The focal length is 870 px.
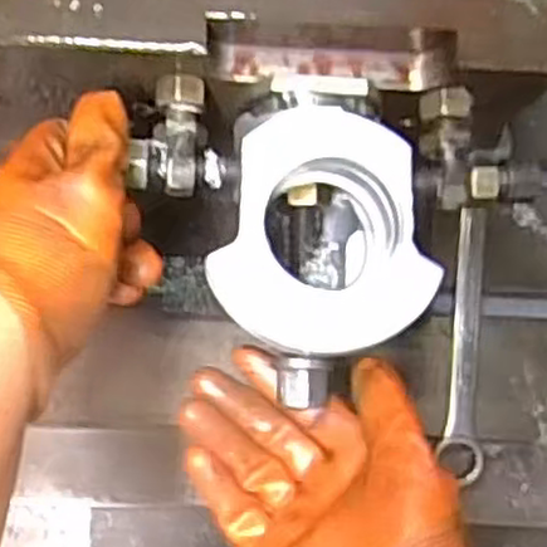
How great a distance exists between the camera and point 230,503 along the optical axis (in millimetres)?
445

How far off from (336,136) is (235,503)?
0.19 meters

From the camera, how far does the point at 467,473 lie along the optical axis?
63.5 cm

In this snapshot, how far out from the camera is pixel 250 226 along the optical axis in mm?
406

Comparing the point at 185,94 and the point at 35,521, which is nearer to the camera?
the point at 185,94

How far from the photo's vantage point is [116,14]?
407 millimetres

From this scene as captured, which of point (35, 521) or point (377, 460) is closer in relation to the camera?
point (377, 460)

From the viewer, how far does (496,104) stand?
0.68m

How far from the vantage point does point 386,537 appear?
38.5 centimetres

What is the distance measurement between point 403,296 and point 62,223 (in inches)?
6.21

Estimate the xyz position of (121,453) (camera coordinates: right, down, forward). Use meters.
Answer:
(-0.119, 0.142, 0.668)

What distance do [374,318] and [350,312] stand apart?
0.01 m

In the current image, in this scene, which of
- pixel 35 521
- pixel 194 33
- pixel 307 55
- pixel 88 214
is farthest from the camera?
pixel 35 521

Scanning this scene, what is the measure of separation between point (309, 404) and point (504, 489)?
0.35m

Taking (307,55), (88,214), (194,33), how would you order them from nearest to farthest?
(88,214) → (194,33) → (307,55)

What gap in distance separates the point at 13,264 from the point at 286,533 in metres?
0.19

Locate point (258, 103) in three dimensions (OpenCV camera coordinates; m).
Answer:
(-0.008, -0.084, 0.441)

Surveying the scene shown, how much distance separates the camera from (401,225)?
1.355 ft

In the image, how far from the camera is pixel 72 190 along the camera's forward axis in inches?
14.80

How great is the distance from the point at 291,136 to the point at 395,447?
0.494 ft

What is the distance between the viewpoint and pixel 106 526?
86.5cm

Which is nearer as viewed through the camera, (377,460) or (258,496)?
(377,460)

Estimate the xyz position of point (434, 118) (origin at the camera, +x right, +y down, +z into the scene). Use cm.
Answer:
(7.9, -7.7, 45.7)
